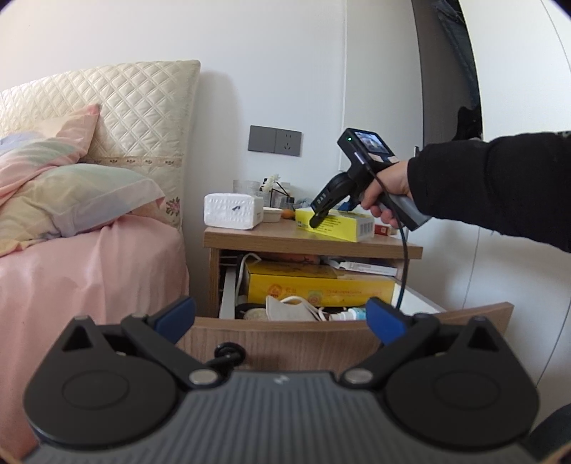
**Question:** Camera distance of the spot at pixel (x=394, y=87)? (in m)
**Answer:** roughly 0.838 m

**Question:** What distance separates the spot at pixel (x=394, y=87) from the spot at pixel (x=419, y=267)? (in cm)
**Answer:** roughly 69.6 cm

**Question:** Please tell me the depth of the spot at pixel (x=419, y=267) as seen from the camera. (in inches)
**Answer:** roughly 34.8 in

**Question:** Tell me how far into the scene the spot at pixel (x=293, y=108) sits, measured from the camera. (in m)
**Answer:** roughly 0.818 m

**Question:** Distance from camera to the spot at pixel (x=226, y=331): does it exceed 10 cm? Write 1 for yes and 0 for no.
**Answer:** 1

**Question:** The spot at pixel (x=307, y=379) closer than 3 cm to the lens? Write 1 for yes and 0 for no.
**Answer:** 0

